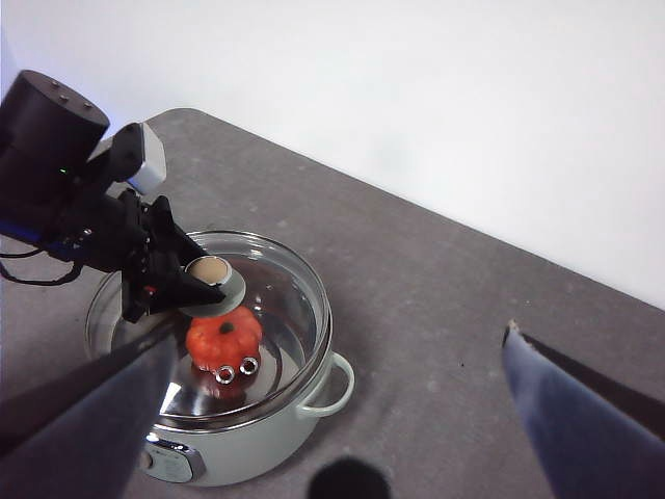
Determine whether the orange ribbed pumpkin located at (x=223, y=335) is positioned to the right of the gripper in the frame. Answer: no
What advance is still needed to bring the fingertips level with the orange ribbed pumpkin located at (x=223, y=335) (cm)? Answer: 32.5 cm
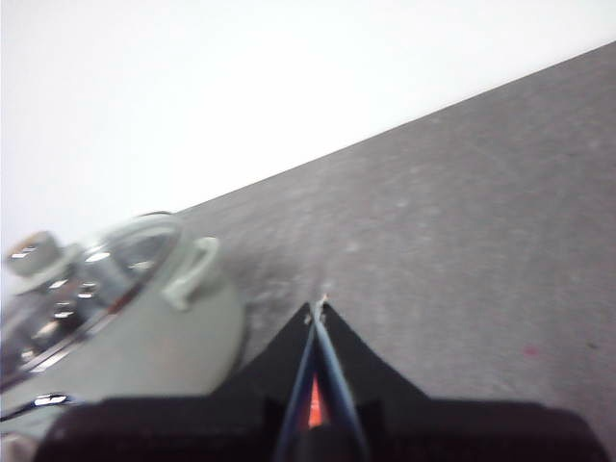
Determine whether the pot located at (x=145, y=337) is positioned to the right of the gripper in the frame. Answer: no
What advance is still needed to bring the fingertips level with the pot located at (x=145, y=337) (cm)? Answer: 16.9 cm
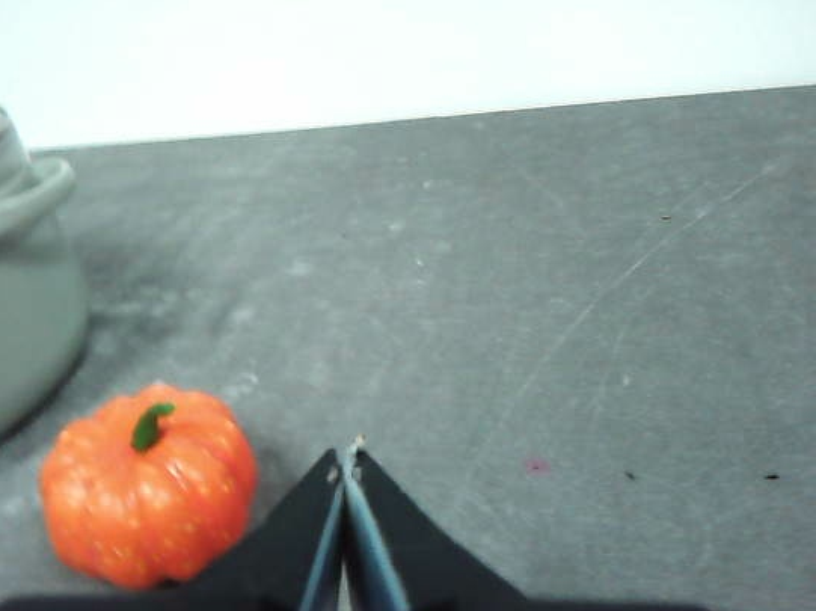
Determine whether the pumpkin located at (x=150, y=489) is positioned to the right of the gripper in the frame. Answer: no
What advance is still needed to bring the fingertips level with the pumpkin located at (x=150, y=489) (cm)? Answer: 9.3 cm
